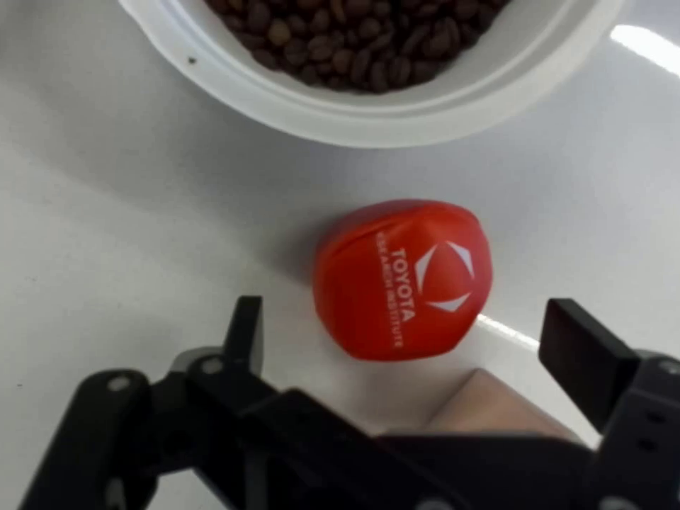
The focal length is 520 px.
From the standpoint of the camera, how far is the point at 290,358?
0.20 meters

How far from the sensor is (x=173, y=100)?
7.07 inches

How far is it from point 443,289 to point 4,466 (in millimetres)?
170

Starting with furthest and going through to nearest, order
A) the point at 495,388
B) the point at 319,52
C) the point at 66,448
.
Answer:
the point at 495,388 > the point at 319,52 > the point at 66,448

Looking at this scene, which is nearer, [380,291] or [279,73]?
[380,291]

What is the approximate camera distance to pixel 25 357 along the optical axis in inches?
7.09

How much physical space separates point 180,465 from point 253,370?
0.091ft

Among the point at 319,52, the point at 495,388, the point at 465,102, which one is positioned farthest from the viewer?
the point at 495,388

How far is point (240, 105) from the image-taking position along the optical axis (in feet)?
0.43

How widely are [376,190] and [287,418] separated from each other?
0.390ft

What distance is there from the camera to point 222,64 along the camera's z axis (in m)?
0.13

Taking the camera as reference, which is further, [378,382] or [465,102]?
[378,382]

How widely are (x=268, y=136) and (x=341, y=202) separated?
36 mm

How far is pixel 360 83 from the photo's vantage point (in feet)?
0.56

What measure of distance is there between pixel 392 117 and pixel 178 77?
0.277 feet

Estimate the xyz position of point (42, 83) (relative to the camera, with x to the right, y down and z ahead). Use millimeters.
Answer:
(-103, -59, 172)

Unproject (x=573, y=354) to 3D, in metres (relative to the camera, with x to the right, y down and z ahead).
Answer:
(0.063, 0.027, 0.146)

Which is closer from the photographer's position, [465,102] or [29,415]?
[465,102]

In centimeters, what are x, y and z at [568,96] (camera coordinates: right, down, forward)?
(8.5, -5.9, 20.2)

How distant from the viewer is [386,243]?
151mm

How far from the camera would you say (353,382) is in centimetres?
20.0

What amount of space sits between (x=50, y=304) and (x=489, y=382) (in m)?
0.16

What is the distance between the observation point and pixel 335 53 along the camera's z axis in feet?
0.56
